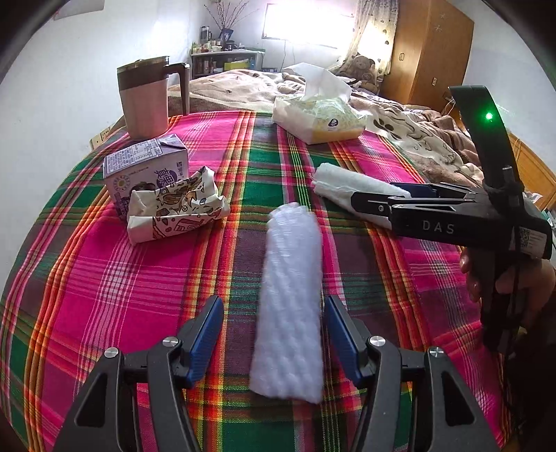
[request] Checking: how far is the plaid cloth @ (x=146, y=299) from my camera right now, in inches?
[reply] It's roughly 4.6 in from the lens.
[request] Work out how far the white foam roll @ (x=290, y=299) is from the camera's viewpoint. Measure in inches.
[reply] 4.7 in.
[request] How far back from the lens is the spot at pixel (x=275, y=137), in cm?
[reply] Depth: 28.2 cm.
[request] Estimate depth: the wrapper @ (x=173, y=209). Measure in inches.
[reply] It's about 5.8 in away.
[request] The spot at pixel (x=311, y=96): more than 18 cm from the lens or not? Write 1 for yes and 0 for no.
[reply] 1
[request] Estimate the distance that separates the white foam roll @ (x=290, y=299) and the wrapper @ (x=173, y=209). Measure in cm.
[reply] About 10.7 cm.
